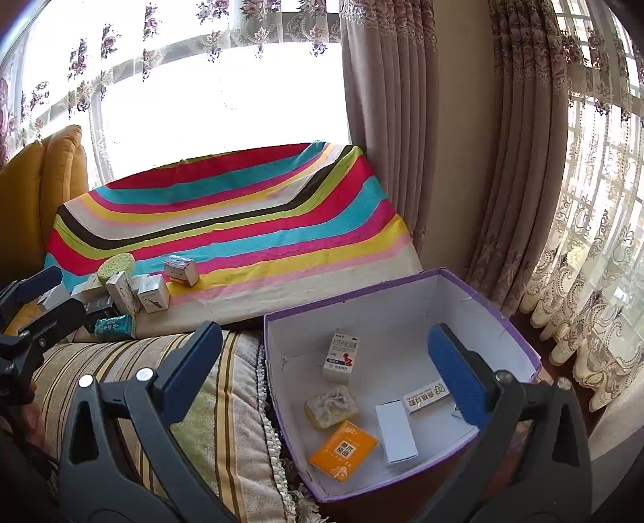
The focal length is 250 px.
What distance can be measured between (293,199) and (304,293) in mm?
360

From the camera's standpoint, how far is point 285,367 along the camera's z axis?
0.351 m

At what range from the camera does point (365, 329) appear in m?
0.387

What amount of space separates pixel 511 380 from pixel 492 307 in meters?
0.299

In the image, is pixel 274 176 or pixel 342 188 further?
pixel 274 176

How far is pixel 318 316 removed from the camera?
0.336 m

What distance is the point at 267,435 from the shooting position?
163 mm

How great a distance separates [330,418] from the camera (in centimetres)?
26.0

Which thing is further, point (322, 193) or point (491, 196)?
point (491, 196)

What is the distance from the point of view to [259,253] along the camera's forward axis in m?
0.445

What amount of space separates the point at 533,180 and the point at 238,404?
922mm

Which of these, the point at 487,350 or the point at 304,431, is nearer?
the point at 304,431

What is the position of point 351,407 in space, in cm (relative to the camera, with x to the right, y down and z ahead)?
(3.3, 20.3, 27.2)

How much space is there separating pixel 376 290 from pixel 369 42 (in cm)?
52.8

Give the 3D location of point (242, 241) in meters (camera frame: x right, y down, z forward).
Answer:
(-0.171, -0.019, 0.487)

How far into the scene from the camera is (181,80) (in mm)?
571

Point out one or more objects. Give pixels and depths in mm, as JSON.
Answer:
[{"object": "striped cloth", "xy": [250, 225], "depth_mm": 548}, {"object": "white carton", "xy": [341, 358], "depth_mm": 325}, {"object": "purple box", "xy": [519, 338], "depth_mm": 238}, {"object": "striped cushion", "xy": [226, 402], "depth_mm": 169}]

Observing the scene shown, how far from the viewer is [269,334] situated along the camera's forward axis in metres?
0.293
